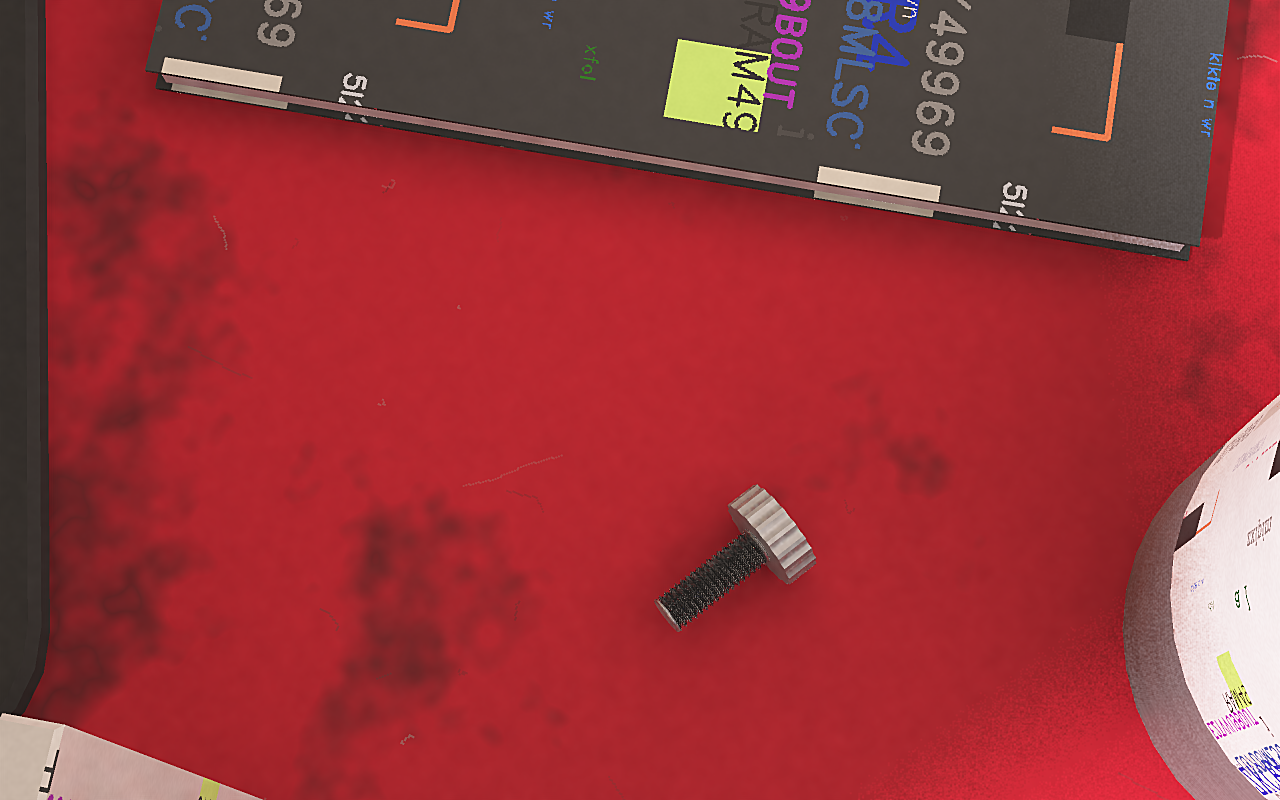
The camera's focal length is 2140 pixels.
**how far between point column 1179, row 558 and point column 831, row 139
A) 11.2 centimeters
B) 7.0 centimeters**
A

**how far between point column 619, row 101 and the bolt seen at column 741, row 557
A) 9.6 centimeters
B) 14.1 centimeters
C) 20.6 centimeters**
A

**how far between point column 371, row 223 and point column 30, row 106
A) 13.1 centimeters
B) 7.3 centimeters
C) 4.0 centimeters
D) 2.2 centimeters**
B

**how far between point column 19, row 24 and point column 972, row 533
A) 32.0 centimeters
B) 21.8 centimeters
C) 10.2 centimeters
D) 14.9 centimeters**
B

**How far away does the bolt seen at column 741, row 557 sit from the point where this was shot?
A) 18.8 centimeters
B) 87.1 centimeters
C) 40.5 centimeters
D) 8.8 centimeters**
C

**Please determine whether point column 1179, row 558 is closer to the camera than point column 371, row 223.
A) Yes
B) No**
A

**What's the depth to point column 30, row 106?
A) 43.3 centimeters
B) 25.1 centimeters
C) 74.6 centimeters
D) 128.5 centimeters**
A

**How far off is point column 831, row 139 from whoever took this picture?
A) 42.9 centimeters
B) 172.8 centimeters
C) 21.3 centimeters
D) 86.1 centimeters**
A

